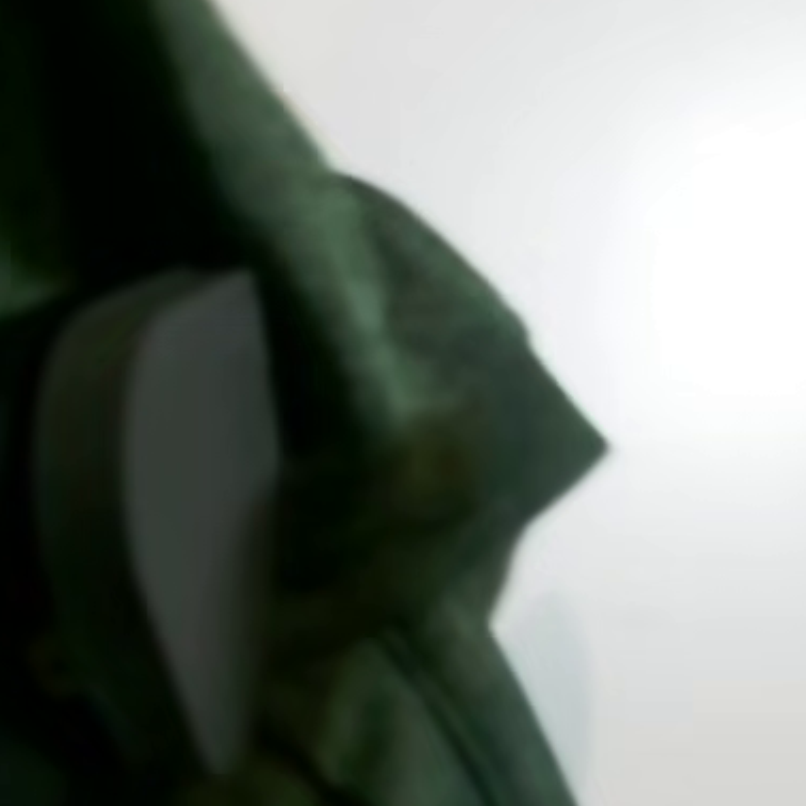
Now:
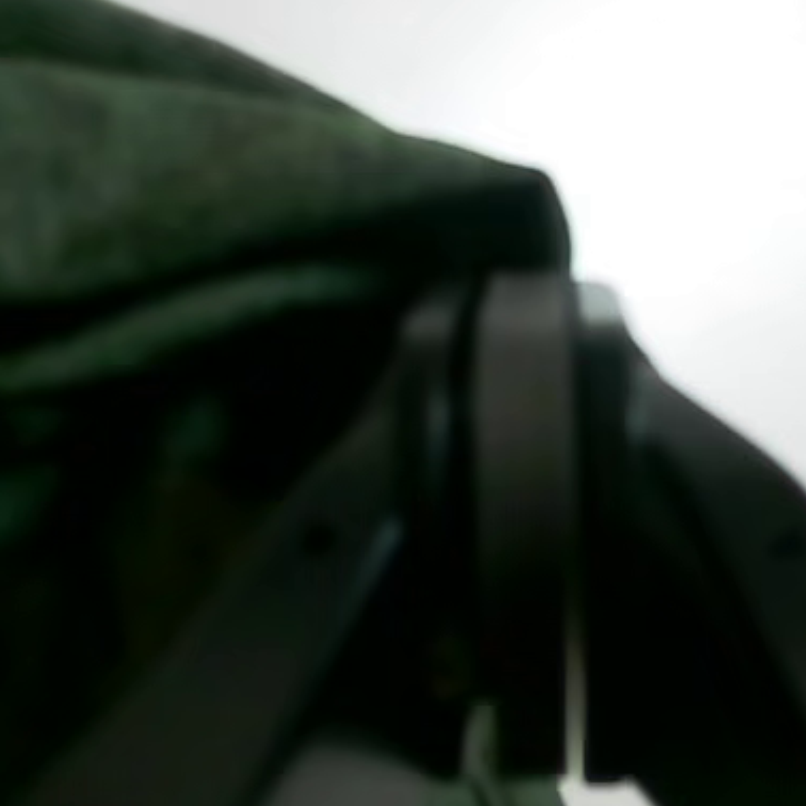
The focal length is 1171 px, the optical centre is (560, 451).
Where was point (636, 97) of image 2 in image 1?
out of view
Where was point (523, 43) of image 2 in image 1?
out of view
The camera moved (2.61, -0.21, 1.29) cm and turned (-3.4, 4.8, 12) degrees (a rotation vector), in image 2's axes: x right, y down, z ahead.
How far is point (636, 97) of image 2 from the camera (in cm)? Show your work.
Same point in image 1: out of view, so can't triangulate
Depth by eye ~ 17.6 cm
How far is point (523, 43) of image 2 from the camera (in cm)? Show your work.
Same point in image 1: out of view, so can't triangulate
Depth by eye ~ 16.5 cm
